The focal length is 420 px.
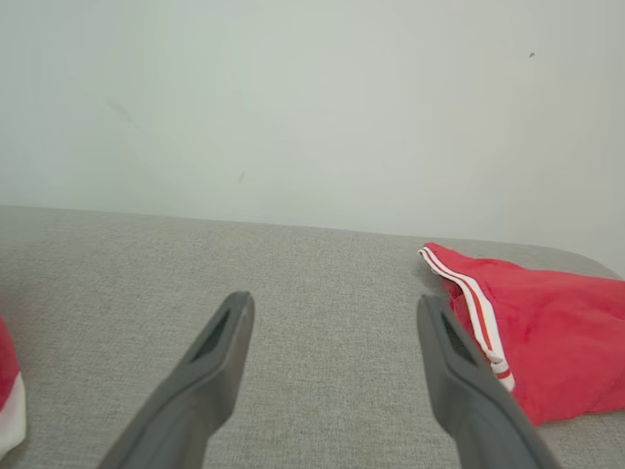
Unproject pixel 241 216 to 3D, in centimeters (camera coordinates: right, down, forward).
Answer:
(-10.7, -2.7, 64.9)

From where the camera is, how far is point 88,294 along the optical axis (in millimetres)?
304

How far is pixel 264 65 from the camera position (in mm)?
556

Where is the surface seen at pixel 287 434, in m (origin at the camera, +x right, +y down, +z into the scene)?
(-0.012, 0.101, 0.211)

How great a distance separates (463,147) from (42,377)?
0.543 metres

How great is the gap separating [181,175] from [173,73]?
0.140 meters

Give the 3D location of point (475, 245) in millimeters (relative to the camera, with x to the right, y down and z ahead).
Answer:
(179, 12, 451)

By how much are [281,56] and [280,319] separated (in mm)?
388

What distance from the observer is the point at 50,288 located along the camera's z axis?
12.07 inches

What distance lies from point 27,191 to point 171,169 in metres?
0.227

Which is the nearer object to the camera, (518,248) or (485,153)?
(518,248)

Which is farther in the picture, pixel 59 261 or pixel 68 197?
pixel 68 197

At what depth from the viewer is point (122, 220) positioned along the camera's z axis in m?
0.428

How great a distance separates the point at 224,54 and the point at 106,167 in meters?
0.241

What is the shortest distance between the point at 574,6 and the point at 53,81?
68.4 centimetres

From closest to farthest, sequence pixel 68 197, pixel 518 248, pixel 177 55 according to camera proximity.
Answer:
pixel 518 248
pixel 177 55
pixel 68 197

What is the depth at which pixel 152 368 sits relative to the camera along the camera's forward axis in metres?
0.242

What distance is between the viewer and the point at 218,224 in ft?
1.451

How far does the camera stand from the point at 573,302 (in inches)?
11.28

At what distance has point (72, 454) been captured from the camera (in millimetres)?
196

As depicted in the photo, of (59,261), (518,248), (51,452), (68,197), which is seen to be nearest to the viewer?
(51,452)

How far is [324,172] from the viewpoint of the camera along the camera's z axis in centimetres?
61.2

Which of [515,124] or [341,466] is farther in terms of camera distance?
[515,124]
